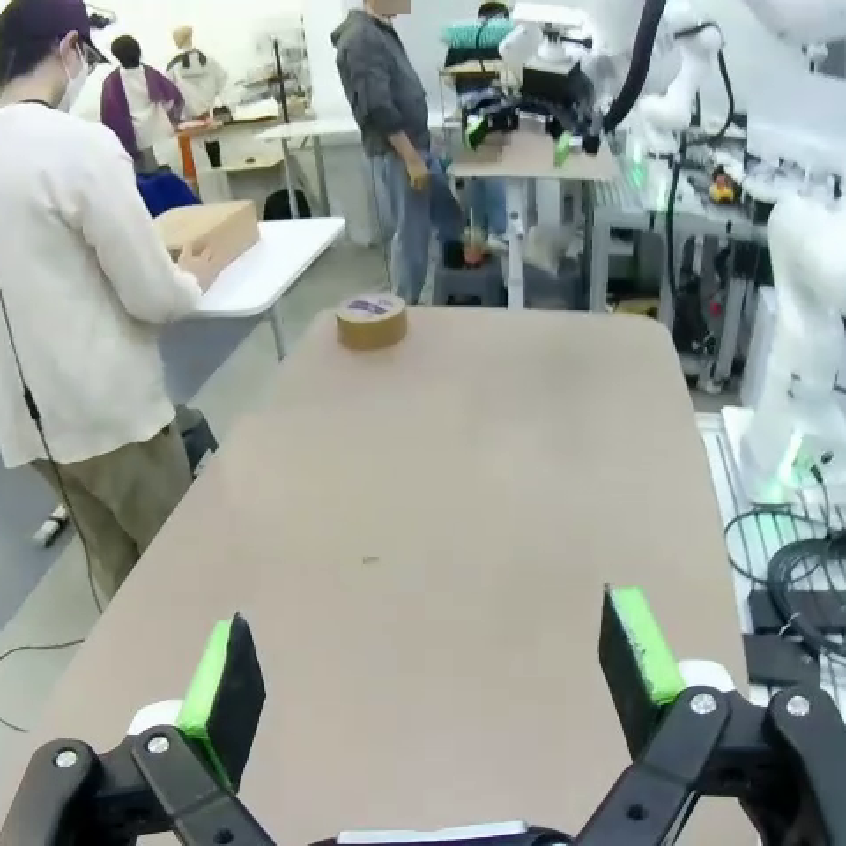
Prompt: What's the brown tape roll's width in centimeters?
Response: 10.5 centimetres

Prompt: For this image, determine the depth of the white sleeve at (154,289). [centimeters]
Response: 89.1 centimetres

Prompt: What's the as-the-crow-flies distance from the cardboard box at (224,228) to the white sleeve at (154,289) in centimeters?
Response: 55.1 centimetres

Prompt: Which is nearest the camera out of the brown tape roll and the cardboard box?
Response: the brown tape roll

